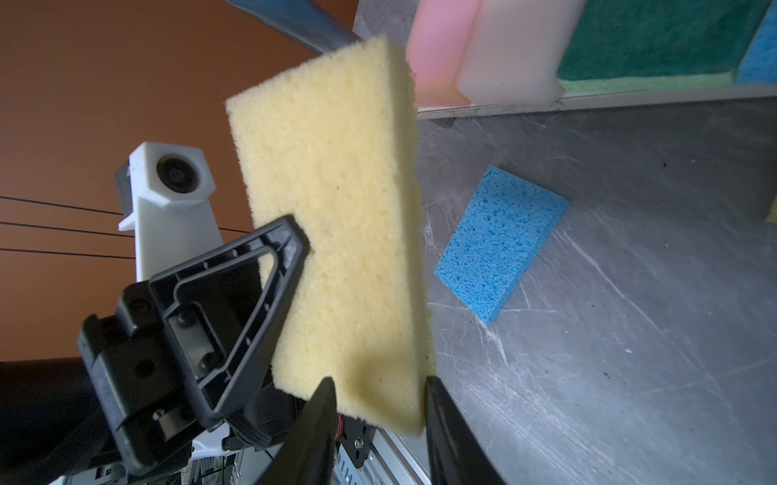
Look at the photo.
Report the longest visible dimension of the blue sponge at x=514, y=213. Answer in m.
0.117 metres
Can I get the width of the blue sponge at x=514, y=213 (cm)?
7.5 centimetres
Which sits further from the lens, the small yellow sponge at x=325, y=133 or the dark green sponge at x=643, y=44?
the dark green sponge
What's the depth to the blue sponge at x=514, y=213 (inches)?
9.5 inches
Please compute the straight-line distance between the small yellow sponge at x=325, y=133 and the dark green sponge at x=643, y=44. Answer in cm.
16.5 centimetres
